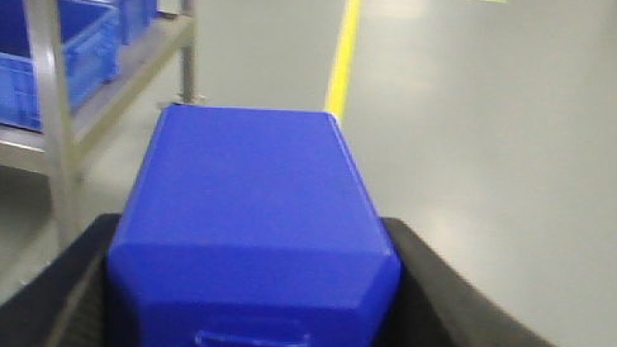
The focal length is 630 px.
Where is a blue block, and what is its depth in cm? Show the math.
Position in the image: (255, 265)
Opposite edges: (108, 268), (399, 268)
Span in pixels = 399 - 108 = 291 px
True span ≈ 4.5 cm
Depth = focal length * true span / span in pixels = 630 * 4.5 / 291 = 9.7 cm
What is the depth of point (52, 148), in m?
1.173
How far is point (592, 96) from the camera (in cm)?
238.2
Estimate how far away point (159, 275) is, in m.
0.098
